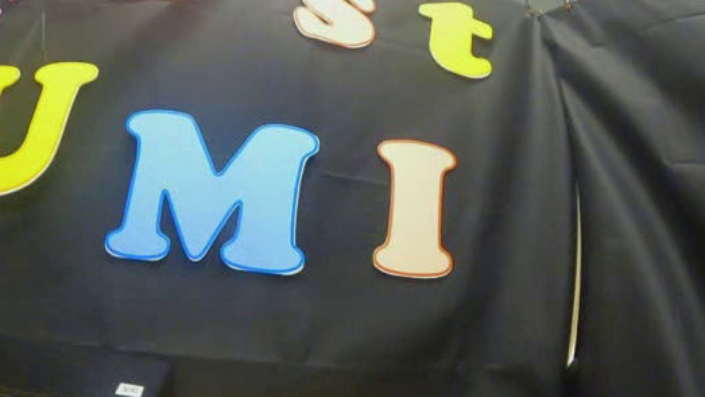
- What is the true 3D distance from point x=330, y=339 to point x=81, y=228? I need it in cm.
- about 49 cm
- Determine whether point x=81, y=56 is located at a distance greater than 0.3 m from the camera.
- yep
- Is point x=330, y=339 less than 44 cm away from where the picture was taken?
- nope
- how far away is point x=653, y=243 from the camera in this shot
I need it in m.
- about 0.77 m
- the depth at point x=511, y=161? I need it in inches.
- about 39 in
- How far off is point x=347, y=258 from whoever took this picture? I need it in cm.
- about 77 cm
